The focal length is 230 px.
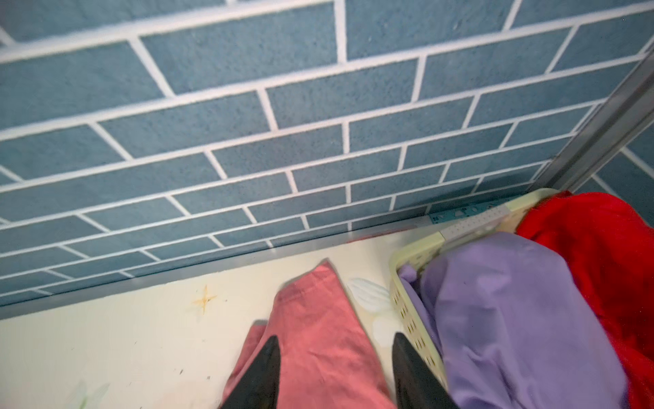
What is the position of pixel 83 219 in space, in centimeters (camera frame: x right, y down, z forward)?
(-26.1, 0.9, 24.2)

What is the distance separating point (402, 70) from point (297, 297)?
0.848 feet

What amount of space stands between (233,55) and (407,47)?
0.401ft

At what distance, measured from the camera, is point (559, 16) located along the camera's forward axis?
6.55 inches

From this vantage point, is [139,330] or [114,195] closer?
[114,195]

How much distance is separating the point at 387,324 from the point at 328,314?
0.231 feet

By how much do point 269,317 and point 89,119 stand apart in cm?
24.5

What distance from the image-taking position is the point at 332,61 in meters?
0.17

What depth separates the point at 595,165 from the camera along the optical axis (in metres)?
0.27

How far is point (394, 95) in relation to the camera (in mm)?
193

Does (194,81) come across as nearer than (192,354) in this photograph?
Yes

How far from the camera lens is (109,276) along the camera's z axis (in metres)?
0.34

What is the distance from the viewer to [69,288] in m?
0.34

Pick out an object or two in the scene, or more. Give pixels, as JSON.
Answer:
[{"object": "basket", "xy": [406, 305]}]

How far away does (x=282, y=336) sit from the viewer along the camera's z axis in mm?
275

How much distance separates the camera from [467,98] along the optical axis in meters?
0.21

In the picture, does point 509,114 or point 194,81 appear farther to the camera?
point 509,114

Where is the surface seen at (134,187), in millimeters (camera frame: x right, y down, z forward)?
(-190, -20, 222)
